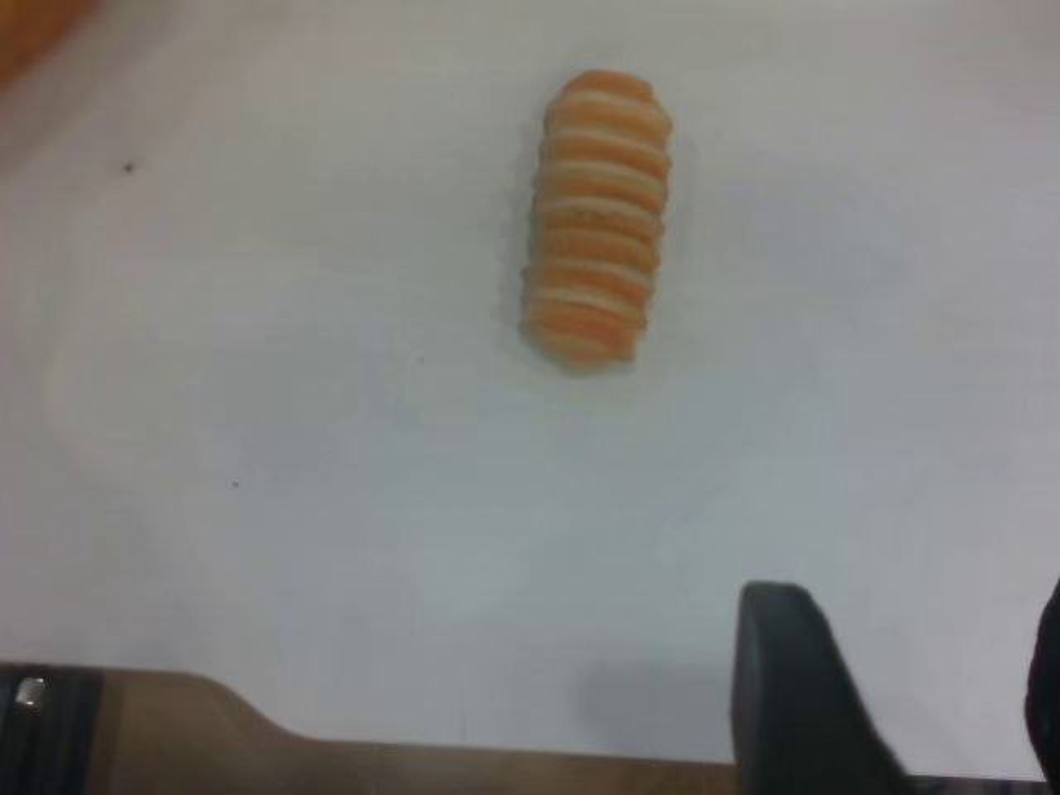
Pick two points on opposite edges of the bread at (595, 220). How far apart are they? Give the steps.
Physical size: about 6.1 cm
Edges: (533, 212), (663, 229)
Size in the image = sqrt((663 - 533)^2 + (229 - 212)^2) = 131 px
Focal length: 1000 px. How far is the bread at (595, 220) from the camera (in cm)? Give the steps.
Distance from the camera = focal length * physical size / size in the image = 1000 * 6.1 / 131 = 46.6 cm
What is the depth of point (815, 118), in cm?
51.5
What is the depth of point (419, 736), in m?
0.443
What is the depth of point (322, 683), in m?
0.447
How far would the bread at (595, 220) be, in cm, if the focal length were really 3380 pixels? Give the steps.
Distance from the camera = focal length * physical size / size in the image = 3380 * 6.1 / 131 = 157.4 cm
